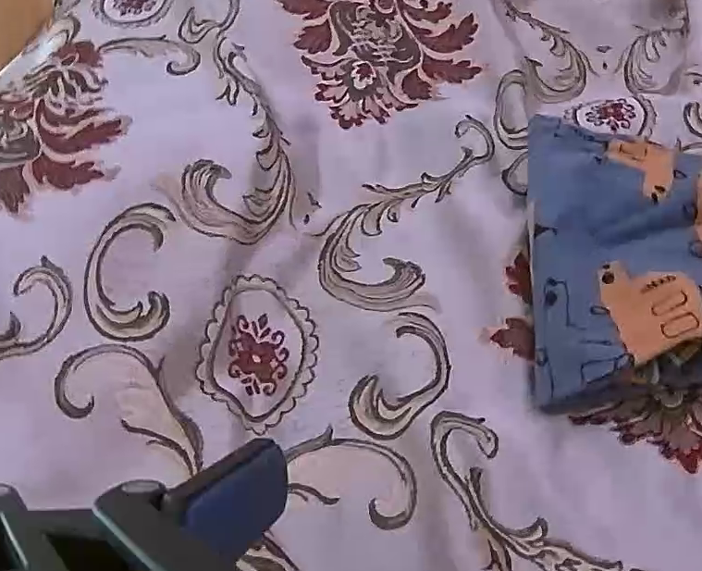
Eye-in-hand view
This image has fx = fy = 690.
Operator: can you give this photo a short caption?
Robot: a gripper over patterned fabric with a blue printed cloth lying on it.
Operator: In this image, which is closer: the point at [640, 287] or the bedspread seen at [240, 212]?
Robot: point at [640, 287]
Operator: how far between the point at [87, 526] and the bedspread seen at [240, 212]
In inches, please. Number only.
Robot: 10.6
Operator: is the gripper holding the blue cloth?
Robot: no, the gripper isn't touching it.
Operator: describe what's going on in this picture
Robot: a pale, slightly wrinkled fabric with scrolls, ovals and dark red floral motifs fills most of the view. on the right there's a piece of blue cloth printed with orange animal-like shapes. part of a dark gripper pokes in at the bottom left.
